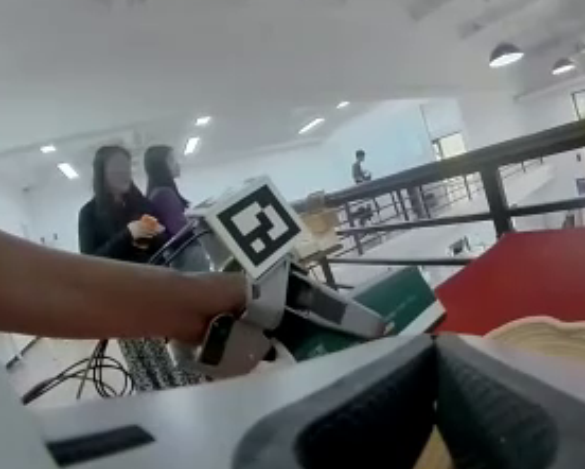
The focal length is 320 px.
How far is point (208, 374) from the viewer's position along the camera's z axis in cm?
30.9

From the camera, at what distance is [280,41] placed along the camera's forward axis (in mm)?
4229

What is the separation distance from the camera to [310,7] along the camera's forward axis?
4028 mm

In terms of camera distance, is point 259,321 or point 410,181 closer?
point 259,321

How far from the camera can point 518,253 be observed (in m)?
0.648

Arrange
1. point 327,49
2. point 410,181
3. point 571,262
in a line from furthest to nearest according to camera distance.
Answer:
point 327,49, point 410,181, point 571,262

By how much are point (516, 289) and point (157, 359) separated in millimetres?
1860

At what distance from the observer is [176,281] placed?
0.329 m

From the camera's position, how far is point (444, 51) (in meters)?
4.773

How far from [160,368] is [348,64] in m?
4.595

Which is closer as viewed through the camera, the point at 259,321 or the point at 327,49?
the point at 259,321

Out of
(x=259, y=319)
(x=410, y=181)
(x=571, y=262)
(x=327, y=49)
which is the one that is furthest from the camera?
(x=327, y=49)

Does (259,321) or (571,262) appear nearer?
(259,321)

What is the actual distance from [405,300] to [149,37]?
4554 millimetres

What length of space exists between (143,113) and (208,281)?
14.565 feet

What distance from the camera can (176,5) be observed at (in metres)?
3.535

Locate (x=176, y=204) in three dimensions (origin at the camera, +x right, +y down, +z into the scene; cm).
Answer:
(-72.4, -16.9, 211.6)

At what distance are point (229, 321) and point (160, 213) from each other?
1902 mm

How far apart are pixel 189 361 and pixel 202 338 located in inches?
1.11

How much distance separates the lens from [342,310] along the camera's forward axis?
11.49 inches

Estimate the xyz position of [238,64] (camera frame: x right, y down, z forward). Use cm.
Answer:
(-86.3, -223.3, 421.0)

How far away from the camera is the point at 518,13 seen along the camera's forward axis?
3.855 metres

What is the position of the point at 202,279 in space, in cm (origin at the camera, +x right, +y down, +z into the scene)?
(-8.6, 4.2, 32.6)
